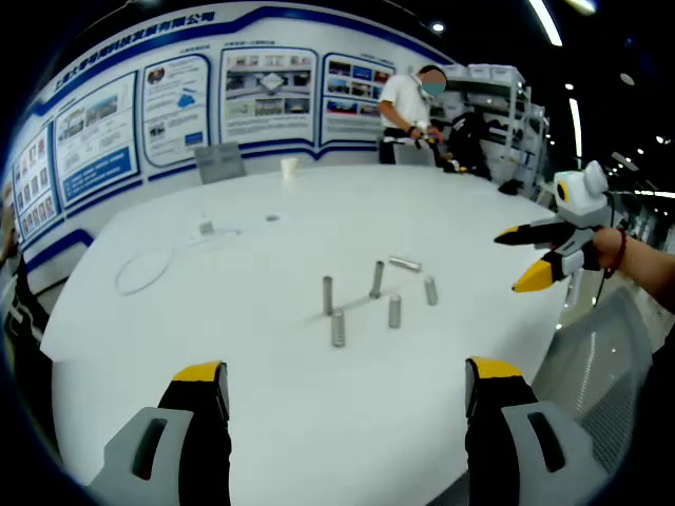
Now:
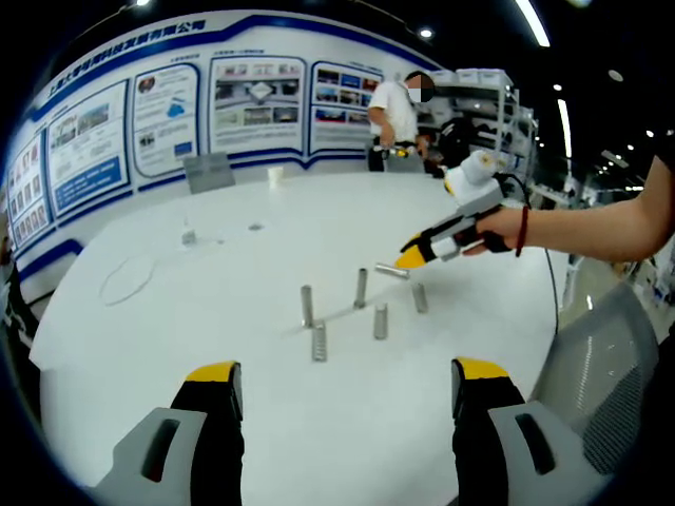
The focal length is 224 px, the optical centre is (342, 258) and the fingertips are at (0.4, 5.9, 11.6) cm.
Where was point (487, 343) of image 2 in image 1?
[492, 334]
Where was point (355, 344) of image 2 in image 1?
[371, 332]
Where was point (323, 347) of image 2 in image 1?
[342, 335]
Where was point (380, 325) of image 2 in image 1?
[394, 314]
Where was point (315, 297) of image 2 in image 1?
[335, 287]
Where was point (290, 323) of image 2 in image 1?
[308, 311]
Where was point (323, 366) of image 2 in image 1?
[340, 354]
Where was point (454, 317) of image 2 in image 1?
[463, 309]
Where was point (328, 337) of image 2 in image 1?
[346, 326]
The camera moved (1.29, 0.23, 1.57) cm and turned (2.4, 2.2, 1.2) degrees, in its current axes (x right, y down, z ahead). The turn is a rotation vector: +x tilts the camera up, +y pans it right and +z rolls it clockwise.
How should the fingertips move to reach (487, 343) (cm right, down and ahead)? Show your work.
In image 1: (492, 334)
Lens distortion: too large to triangulate
Estimated depth ≈ 23.8 cm
Right of the camera ≈ 19.4 cm
Down from the camera ≈ 11.3 cm
From the fingertips = (right, down, depth) − fingertips = (19.4, 11.3, 23.8) − (0.4, 5.9, 11.6) = (19.0, 5.4, 12.2) cm
Between the fingers? no
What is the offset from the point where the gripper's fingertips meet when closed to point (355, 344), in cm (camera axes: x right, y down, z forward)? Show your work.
In image 1: (371, 332)
Lens distortion: small
With the camera's turn undone = (371, 332) rotated by (-2.4, -2.2, -1.2) degrees = (364, 342)
Parallax in x = 364 − 355 = 9 px, too small to triangulate
Estimated depth ≈ 24.7 cm
Right of the camera ≈ 1.6 cm
Down from the camera ≈ 10.0 cm
From the fingertips = (right, down, depth) − fingertips = (1.6, 10.0, 24.7) − (0.4, 5.9, 11.6) = (1.2, 4.1, 13.1) cm
Between the fingers? no
